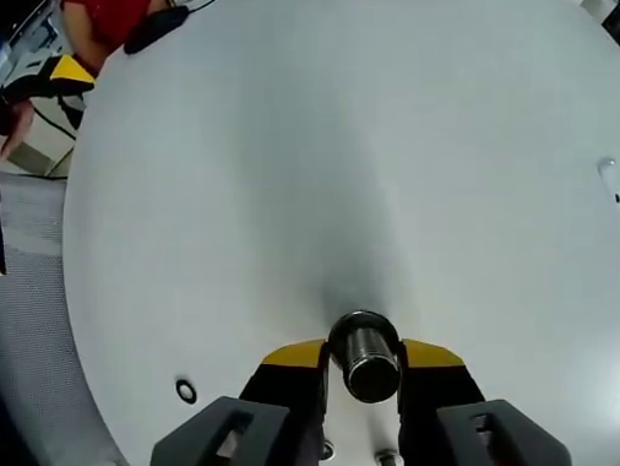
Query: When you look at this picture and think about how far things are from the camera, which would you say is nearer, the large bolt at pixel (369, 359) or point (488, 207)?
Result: The large bolt at pixel (369, 359).
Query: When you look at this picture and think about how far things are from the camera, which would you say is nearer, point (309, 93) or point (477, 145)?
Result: Point (477, 145).
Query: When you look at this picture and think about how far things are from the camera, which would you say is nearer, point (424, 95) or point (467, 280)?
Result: Point (467, 280).
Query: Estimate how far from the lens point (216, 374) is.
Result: That's 146 mm.
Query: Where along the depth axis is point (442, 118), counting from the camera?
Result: 157 mm.
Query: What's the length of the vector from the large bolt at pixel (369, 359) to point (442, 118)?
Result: I get 167 mm.
